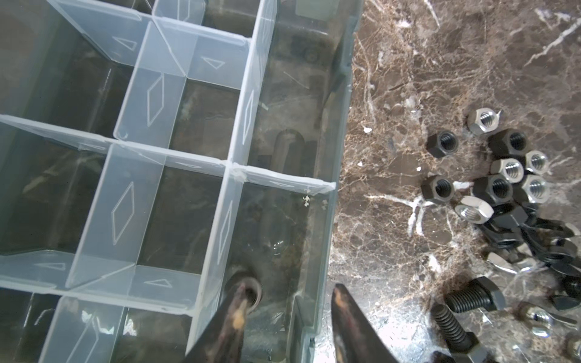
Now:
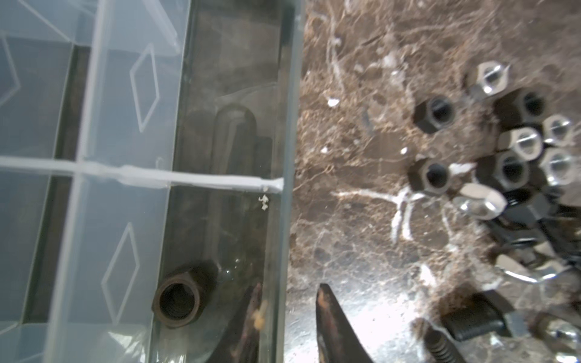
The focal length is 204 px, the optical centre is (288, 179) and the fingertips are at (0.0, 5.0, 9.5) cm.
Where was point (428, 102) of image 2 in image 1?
[438, 135]
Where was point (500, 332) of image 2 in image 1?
[488, 307]
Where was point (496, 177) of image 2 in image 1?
[488, 192]
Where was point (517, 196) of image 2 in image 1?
[503, 208]
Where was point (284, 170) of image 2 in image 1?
[333, 176]
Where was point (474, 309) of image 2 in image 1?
[469, 290]
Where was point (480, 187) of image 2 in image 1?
[475, 199]
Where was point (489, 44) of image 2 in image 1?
[485, 94]
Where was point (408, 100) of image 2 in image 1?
[423, 132]
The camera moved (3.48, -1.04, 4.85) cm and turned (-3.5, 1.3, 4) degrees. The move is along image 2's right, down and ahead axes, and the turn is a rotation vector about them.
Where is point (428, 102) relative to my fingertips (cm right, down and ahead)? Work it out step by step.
In image 1: (438, 135)
Lens distortion: small, but non-square pixels can throw off triangulation
Depth by eye ≈ 13.1 cm
Right of the camera ≈ 9.0 cm
Down from the camera ≈ -4.6 cm
From the fingertips = (right, down, depth) - fingertips = (9.0, -4.6, 13.1) - (0.0, 5.0, 9.5) = (9.0, -9.6, 3.6) cm
Between the fingers? no
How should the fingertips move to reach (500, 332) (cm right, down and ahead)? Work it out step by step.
In image 1: (488, 307)
Lens distortion: small
With the camera's turn undone = (488, 307) rotated by (3.5, -1.3, -4) degrees = (480, 275)
Shift in y = 275 - 332 = -57 px
Pixels from centre = 275 - 179 = 96 px
Depth = (focal length × move down - pixels from centre × move ahead) / shift = (204 × (-1.04) - 96 × 4.85) / (-57) = (-212.16 - 465.6) / (-57) = -677.76 / (-57) = 11.9 cm
Right of the camera ≈ 12.5 cm
Down from the camera ≈ 8.4 cm
From the fingertips = (right, down, depth) - fingertips = (12.5, 8.4, 11.9) - (0.0, 5.0, 9.5) = (12.5, 3.4, 2.4) cm
Between the fingers? no
